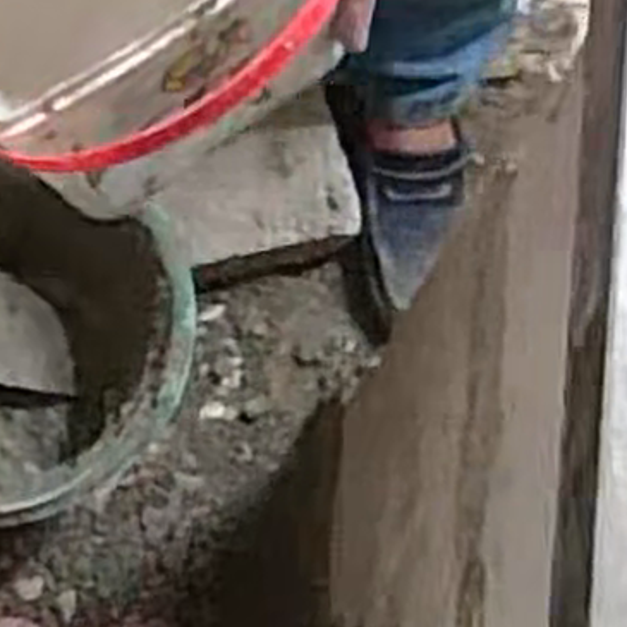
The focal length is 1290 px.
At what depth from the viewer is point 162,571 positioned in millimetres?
1026

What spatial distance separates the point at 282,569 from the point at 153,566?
101mm

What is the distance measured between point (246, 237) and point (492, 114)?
0.938 feet

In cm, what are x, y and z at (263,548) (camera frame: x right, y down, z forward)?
(-4.0, 18.3, 103.3)

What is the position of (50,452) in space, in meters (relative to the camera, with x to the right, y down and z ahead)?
(-0.209, 0.110, 1.031)

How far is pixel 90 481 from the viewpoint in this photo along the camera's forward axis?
852 millimetres

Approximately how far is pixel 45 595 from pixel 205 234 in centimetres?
30.9

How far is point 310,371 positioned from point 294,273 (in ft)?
0.277

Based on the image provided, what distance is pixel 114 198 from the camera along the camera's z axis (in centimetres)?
55.9

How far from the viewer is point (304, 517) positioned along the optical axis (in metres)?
1.040

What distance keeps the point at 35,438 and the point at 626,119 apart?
84.4 centimetres

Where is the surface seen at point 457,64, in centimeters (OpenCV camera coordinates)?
(11.7, -20.2, 104.3)

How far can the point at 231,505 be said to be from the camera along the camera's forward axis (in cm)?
104.7

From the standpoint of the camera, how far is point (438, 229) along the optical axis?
107.9 centimetres

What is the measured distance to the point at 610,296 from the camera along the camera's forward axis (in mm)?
236

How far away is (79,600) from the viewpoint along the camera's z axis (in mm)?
1011

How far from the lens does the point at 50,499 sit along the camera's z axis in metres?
0.855
